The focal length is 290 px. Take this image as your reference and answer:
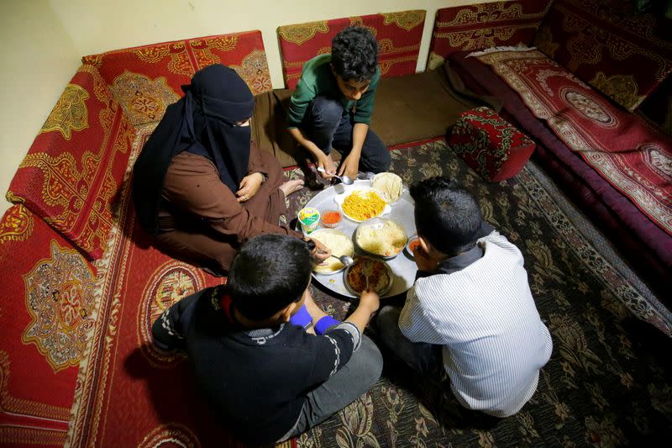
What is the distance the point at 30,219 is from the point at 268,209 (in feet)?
3.94

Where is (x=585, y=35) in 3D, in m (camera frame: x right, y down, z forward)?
(2.68, -2.02, 3.12)

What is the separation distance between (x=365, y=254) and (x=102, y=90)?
2528 millimetres

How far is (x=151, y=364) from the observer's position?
4.69 ft

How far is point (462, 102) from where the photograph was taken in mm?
3270

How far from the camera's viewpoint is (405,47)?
11.1ft

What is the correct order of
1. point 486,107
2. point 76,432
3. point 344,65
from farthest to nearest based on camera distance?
point 486,107, point 344,65, point 76,432

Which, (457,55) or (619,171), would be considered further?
(457,55)

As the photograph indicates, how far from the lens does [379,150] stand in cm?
256

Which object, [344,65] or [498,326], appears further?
[344,65]

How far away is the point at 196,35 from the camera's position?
9.01ft

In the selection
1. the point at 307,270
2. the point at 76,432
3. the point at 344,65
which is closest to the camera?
the point at 307,270

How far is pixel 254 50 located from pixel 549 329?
3.38 m

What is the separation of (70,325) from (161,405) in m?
0.59

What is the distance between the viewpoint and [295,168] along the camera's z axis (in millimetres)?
2621

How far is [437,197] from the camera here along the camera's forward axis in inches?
44.6

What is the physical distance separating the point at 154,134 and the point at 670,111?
165 inches

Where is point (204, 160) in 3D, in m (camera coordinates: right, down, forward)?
(-0.69, -0.33, 1.53)

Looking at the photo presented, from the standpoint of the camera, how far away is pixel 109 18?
7.97 feet

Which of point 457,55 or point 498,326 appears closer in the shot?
point 498,326

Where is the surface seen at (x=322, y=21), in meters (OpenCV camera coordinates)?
(-0.13, -2.05, 2.94)

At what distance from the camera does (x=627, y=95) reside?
111 inches

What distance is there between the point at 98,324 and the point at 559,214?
3.19m
